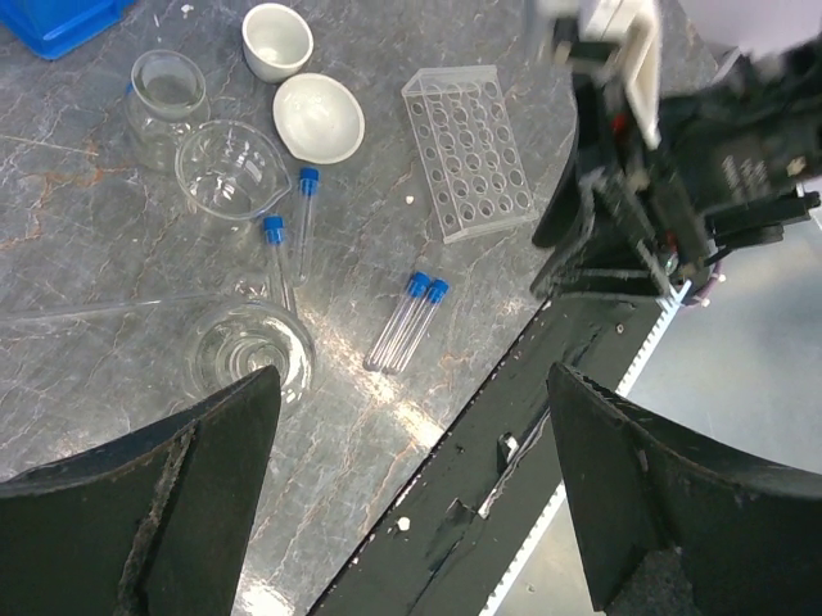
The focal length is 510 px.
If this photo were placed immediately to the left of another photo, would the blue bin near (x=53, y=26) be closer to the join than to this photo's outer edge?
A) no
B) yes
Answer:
A
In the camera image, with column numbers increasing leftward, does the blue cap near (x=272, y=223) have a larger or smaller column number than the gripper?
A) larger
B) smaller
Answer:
A
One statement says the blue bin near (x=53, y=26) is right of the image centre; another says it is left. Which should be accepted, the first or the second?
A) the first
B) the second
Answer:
B
